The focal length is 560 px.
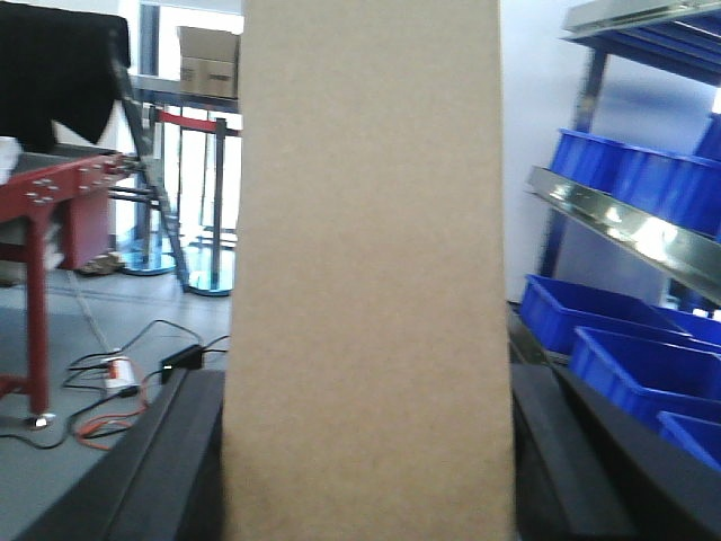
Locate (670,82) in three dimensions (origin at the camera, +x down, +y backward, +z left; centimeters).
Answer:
(-58.7, -194.9, -106.5)

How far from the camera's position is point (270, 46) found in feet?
0.32

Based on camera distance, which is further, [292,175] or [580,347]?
[580,347]

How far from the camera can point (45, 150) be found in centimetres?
180.3

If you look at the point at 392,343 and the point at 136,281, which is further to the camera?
the point at 136,281

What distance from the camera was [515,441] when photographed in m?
0.09

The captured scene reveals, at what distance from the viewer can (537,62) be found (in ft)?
6.62

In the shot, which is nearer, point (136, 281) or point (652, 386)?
point (652, 386)

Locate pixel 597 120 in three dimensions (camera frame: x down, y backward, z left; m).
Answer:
(-0.472, -2.003, -0.836)

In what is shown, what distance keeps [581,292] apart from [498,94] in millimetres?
2063

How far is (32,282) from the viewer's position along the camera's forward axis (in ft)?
5.10

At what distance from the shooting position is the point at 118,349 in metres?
2.14

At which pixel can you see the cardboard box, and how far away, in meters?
(372, 224), 0.092 meters

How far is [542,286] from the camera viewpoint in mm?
1948

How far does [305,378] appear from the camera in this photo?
87 mm

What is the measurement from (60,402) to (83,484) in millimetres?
2004

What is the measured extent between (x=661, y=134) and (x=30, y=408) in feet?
7.35

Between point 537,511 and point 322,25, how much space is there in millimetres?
84
